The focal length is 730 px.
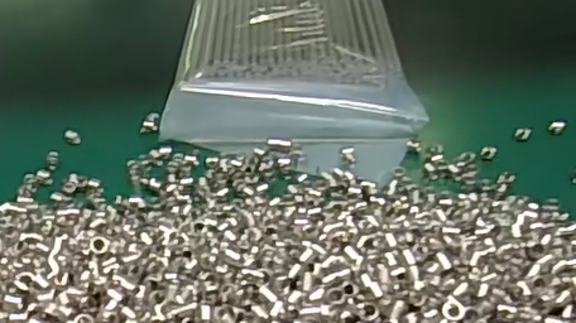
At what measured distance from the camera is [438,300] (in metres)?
0.384

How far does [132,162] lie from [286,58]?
6.64 inches

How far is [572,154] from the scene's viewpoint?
1.888 ft

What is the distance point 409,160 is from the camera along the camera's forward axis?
1.859ft

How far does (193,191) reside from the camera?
52.7 centimetres

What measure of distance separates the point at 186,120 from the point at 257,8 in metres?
0.182

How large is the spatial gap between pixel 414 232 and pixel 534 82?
0.301 m

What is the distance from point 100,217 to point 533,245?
0.921ft

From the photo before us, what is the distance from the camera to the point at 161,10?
31.49 inches

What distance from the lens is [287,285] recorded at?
39.3 cm

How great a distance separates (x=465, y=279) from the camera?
39.8cm

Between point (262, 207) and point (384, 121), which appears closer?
point (262, 207)

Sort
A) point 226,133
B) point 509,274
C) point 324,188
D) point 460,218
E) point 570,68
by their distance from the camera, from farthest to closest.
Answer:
point 570,68 → point 226,133 → point 324,188 → point 460,218 → point 509,274

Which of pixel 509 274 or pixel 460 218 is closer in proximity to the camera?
pixel 509 274

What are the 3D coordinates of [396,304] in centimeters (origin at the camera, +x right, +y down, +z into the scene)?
(5.6, 7.4, 38.2)

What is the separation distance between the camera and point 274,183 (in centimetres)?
53.2

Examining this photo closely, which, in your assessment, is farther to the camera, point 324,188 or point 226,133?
point 226,133

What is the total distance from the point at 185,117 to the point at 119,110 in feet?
0.282

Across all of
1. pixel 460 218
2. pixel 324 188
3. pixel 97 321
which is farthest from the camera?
pixel 324 188

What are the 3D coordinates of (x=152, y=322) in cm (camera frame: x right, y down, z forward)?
(-6.9, 8.2, 36.9)

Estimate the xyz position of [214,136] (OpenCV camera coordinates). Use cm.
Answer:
(-5.9, -2.0, 57.9)

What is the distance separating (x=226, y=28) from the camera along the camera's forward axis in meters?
0.681

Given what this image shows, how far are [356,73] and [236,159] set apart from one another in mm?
142
